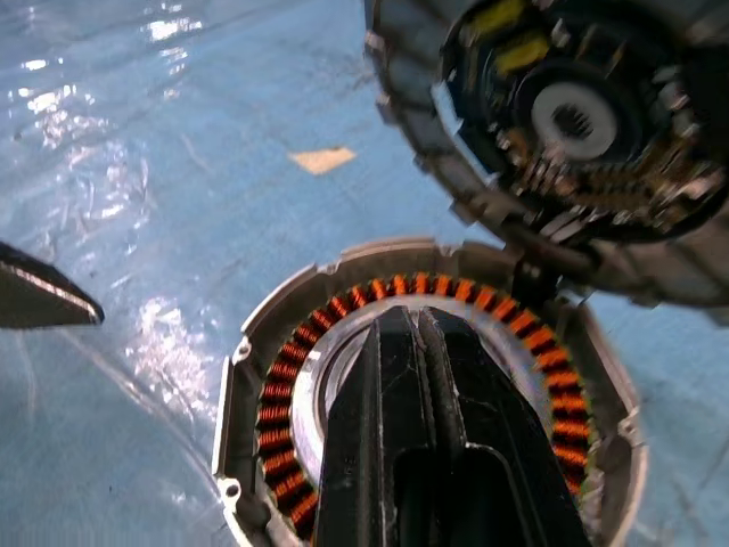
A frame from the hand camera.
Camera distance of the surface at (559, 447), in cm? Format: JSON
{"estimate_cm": 9.6}
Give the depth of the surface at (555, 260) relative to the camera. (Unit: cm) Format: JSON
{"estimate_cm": 10.8}
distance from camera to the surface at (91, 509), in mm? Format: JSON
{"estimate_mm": 118}
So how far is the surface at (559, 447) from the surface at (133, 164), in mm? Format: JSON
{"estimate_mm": 238}
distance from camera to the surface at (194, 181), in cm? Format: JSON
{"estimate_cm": 22.0}
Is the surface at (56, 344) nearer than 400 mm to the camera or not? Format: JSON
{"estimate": true}
